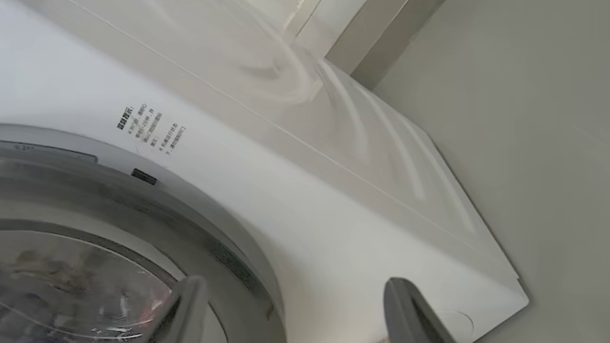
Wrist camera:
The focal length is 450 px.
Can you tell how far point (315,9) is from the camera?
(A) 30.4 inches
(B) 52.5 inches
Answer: (B) 52.5 inches
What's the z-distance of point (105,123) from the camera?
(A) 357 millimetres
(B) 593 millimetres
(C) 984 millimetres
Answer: (A) 357 millimetres
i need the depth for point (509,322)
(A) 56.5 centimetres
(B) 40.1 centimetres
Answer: (A) 56.5 centimetres
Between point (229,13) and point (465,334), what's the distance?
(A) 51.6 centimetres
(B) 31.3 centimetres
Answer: (A) 51.6 centimetres
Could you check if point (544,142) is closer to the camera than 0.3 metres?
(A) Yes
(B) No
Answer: (B) No
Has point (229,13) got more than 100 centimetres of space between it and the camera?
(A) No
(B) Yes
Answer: (A) No
